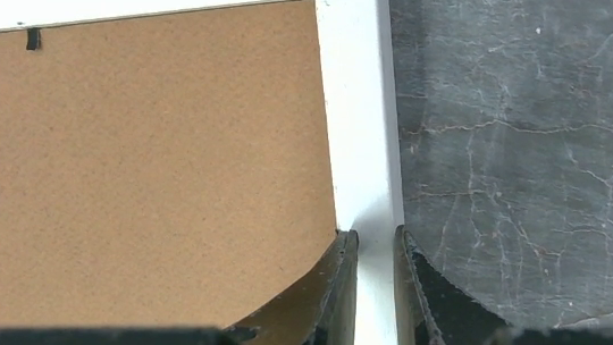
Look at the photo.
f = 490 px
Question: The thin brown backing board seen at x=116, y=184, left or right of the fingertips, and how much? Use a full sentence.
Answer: The off-center distance of the thin brown backing board from the gripper centerline is 8.9 centimetres to the left.

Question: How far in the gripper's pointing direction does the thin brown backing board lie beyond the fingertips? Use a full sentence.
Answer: To be level with the thin brown backing board, the gripper must still advance 2.5 centimetres.

